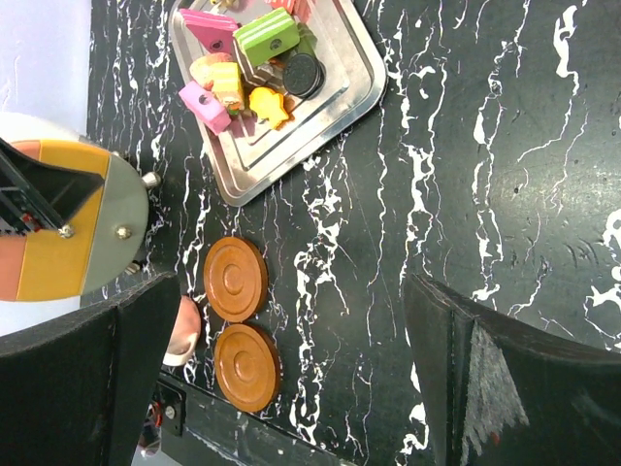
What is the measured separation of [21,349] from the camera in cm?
7.0

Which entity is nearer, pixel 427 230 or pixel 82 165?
pixel 427 230

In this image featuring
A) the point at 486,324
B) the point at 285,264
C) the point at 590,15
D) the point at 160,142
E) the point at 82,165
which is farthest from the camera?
the point at 160,142

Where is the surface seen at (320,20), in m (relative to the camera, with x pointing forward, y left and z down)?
(0.422, -0.011, -0.240)

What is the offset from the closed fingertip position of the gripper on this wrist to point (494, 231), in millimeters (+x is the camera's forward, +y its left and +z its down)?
(168, -161, -21)

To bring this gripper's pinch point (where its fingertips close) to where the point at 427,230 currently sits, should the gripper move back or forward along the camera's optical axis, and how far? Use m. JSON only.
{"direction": "forward", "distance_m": 0.202}

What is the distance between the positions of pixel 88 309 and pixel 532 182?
0.315 m

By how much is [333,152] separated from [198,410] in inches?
16.42

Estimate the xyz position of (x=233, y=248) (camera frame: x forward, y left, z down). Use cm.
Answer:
(48.9, 10.0, 1.5)

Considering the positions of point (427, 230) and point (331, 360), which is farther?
point (331, 360)

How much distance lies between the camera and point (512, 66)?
1.014 ft

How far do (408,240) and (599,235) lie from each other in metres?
0.147

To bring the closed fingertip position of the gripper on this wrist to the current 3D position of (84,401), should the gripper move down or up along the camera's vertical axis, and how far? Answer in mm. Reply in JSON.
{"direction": "down", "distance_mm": 20}

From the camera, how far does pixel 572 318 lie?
0.284 metres

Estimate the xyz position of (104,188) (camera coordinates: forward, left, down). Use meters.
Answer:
(0.525, 0.287, -0.066)

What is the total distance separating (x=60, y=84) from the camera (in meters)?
0.748

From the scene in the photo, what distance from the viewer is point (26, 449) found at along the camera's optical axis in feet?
0.225

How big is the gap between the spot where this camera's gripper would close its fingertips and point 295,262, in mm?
293

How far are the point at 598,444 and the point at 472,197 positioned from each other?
29.5cm

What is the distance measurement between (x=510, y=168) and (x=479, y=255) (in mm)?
76

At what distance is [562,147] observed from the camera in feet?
0.947

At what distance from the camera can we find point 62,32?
0.743 m

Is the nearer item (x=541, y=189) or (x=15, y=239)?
(x=541, y=189)

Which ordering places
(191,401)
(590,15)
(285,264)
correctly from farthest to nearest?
(191,401)
(285,264)
(590,15)

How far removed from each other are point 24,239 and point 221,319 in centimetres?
26.3

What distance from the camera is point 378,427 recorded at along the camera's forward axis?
1.243 ft

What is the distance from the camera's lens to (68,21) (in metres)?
0.748
